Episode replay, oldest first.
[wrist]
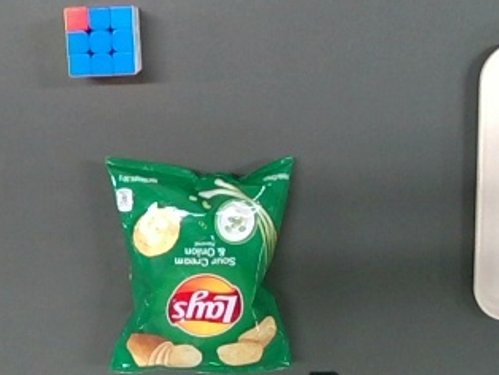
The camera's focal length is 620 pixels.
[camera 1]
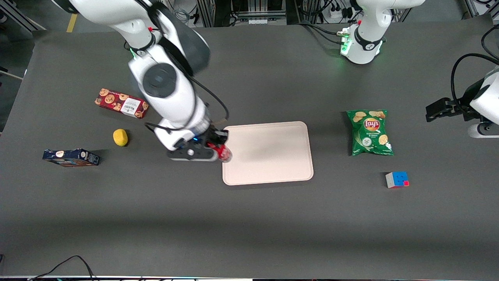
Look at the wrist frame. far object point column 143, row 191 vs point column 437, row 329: point column 437, row 329
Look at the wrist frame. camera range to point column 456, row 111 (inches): 22.6
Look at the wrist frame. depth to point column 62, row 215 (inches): 22.0
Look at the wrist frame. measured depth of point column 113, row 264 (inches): 22.8
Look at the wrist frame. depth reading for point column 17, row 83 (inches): 20.6
